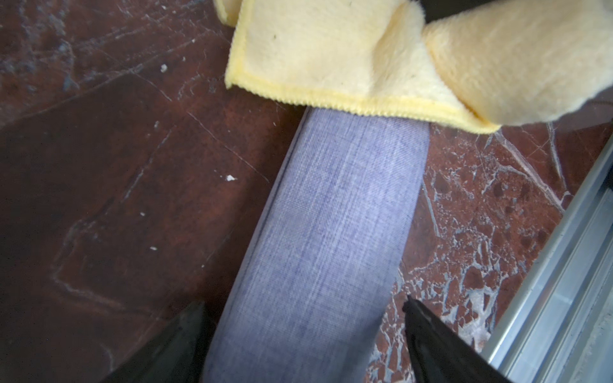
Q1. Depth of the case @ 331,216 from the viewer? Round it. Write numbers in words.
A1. Eight centimetres.

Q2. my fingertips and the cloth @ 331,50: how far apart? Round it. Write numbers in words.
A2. Eleven centimetres.

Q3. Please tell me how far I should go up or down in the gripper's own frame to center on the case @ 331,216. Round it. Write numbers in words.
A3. Four centimetres up.

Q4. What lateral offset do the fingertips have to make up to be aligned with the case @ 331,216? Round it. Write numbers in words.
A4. One centimetre right.

